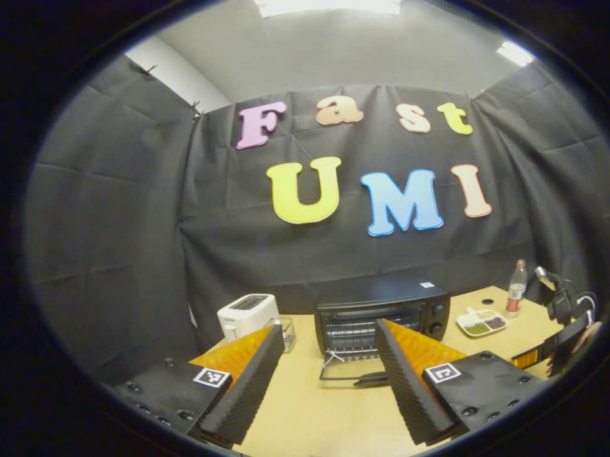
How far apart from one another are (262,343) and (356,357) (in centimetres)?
49.7

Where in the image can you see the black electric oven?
(382,310)

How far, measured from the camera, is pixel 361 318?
0.62 metres

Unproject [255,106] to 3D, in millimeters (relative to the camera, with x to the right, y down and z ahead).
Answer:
(-340, -892, 1061)

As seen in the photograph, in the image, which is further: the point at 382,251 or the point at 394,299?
the point at 382,251

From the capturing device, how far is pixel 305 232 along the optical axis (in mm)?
897

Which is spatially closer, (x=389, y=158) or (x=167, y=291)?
(x=167, y=291)

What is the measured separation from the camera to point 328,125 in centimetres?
95.1

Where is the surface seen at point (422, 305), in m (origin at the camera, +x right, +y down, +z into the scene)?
(0.297, 0.225, 0.420)

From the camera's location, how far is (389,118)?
0.90 metres

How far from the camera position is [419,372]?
2.33 inches

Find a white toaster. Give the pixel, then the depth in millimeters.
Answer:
(247, 314), 530 millimeters

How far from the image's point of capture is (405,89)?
912 mm

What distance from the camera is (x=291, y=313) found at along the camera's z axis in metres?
0.88

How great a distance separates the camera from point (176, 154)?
90.7 centimetres

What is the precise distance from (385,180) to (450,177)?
367mm

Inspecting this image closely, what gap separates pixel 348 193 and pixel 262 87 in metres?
1.79

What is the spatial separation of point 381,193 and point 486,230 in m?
0.61

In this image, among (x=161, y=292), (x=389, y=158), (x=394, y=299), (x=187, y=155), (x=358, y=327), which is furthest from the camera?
(x=187, y=155)

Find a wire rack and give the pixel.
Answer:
(289, 331)
